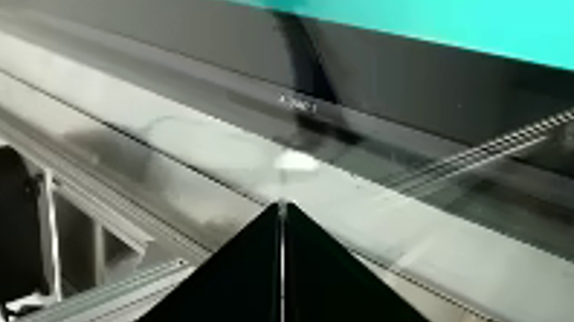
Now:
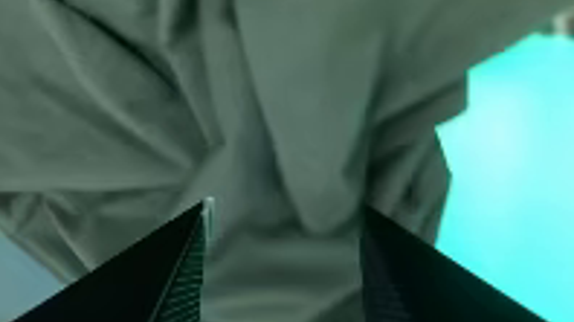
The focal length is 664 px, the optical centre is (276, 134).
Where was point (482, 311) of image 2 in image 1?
on the gripper
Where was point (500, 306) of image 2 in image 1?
on the gripper
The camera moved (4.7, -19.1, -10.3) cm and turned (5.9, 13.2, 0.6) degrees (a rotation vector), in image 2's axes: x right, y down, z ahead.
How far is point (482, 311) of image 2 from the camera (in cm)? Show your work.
Match in image 1: it moves with the camera, so can't triangulate
Depth by eye ≈ 14.9 cm
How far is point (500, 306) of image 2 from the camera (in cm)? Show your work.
Match in image 1: it moves with the camera, so can't triangulate
Depth by eye ≈ 15.2 cm
